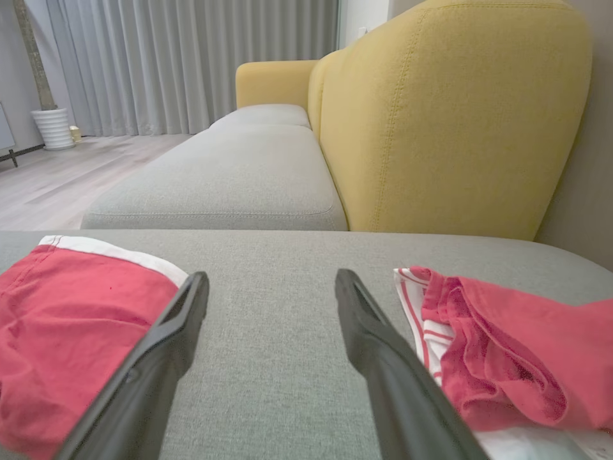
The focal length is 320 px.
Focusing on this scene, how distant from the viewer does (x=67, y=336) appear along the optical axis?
0.582 ft

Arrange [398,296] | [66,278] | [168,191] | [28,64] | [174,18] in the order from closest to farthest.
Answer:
[66,278], [398,296], [168,191], [28,64], [174,18]

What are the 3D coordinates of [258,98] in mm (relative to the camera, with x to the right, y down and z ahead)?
(-420, -1132, 2768)

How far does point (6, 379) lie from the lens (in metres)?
0.139

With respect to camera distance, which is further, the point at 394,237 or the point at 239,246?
the point at 394,237

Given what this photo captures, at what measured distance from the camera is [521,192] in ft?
1.791

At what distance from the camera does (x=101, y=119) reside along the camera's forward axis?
3.513m

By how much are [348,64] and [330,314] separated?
81.0 centimetres

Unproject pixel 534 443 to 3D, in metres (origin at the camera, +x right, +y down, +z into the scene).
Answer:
(0.118, 0.111, 0.164)

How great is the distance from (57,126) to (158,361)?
152.91 inches

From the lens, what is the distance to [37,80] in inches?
109.73

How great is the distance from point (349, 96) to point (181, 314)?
0.782 meters

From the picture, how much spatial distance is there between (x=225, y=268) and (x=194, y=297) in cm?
24.3

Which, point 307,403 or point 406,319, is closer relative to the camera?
point 307,403

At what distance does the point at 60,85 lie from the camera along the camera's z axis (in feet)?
10.459

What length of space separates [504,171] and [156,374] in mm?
585

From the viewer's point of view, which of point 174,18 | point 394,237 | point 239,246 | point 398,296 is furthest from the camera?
point 174,18

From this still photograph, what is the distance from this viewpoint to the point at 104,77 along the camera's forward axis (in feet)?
10.959

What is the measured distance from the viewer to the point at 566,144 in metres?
0.519

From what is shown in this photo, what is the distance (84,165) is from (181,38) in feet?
6.027

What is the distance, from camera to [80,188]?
1810mm

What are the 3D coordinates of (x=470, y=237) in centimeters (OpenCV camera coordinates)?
(23.0, 1.2, 47.5)

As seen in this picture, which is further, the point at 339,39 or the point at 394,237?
the point at 339,39
